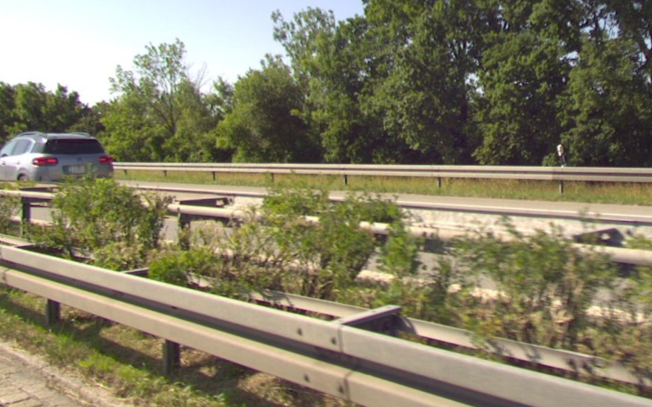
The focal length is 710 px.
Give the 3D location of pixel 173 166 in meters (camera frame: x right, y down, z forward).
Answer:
(-2.93, -0.72, 14.53)

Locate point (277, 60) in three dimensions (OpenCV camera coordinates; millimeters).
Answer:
(-4254, -12563, 64734)

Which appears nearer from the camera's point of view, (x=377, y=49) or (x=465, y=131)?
(x=465, y=131)

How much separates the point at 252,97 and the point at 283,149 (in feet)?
15.9

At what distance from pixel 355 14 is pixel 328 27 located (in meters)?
5.87

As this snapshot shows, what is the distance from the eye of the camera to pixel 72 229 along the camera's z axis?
10.7m

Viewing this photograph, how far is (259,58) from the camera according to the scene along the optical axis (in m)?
64.0

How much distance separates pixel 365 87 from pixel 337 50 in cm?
493

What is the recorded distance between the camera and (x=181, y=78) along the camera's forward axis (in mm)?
75899

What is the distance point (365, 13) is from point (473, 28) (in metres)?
9.03

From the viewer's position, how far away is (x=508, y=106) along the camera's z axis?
39949 millimetres

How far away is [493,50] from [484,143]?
618 cm

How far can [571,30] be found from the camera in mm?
37594

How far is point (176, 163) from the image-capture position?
1452 centimetres

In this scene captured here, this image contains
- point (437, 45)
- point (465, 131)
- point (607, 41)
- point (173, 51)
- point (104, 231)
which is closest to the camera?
point (104, 231)

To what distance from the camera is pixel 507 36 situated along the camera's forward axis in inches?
1679

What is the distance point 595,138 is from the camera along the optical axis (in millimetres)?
36294

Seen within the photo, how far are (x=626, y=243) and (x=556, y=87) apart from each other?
4254 cm

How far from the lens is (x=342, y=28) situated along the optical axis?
5676 cm

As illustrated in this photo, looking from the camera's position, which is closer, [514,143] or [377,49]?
[514,143]

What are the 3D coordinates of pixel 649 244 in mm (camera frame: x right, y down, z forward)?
(1443, 188, 3022)

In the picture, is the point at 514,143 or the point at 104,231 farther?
the point at 514,143

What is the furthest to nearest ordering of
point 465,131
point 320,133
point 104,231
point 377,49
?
point 320,133 > point 377,49 > point 465,131 > point 104,231
